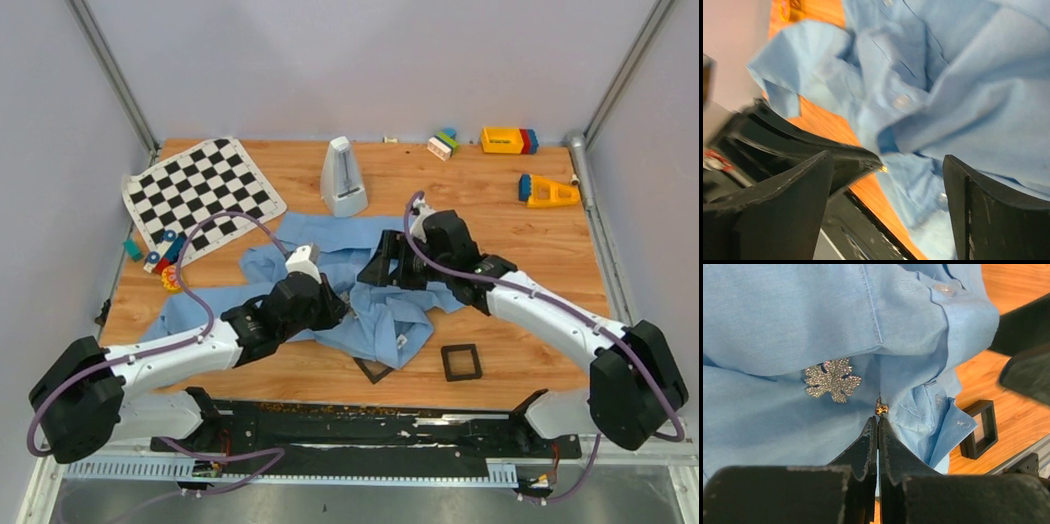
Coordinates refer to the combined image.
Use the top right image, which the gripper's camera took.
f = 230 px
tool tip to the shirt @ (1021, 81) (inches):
5.0
